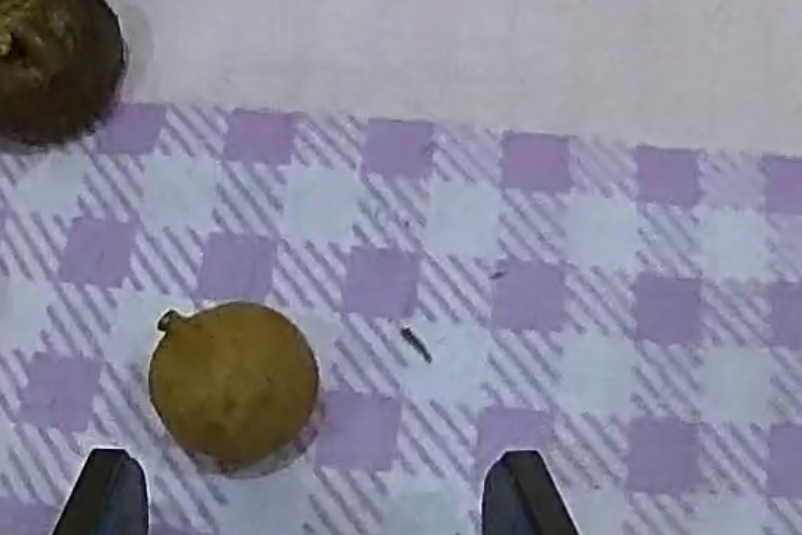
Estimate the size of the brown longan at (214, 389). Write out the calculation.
Actual size ≈ 2.6 cm
Endpoints: (150, 400), (319, 373)
Apparent size = √((319 − 150)² + (400 − 373)²) = 171 px
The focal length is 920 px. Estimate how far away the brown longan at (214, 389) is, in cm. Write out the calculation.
Distance from the camera = focal length × actual size ÷ apparent size = 920 × 2.6 ÷ 171 = 14.0 cm
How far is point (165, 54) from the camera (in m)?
0.182
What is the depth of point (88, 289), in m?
0.161
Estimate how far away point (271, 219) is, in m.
0.164
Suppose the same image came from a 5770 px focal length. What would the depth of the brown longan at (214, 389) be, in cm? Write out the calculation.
Distance from the camera = focal length × actual size ÷ apparent size = 5770 × 2.6 ÷ 171 = 87.7 cm
